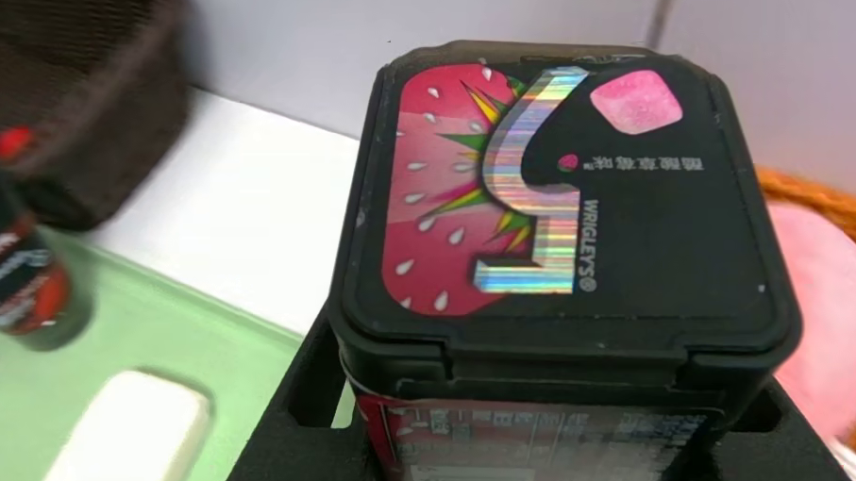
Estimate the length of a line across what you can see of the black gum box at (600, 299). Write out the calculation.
Physical size: about 5.0 cm
Endpoints: (331, 289), (797, 307)
Size in pixels = sqrt((797 - 331)^2 + (307 - 289)^2) = 466 px
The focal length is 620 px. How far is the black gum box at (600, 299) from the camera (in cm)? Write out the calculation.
Depth = focal length * physical size / size in pixels = 620 * 5.0 / 466 = 6.7 cm
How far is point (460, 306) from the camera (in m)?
0.065
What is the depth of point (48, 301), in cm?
35.5
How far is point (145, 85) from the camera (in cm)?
41.4
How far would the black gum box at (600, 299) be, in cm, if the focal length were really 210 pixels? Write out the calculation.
Depth = focal length * physical size / size in pixels = 210 * 5.0 / 466 = 2.3 cm
